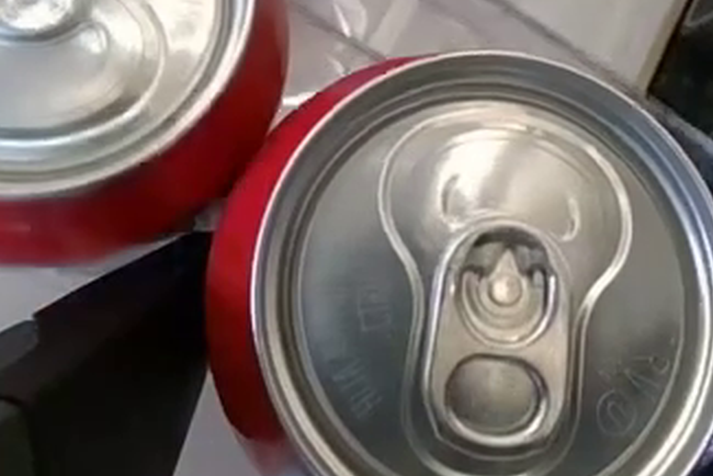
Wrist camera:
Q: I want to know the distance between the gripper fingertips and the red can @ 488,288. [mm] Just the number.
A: 35
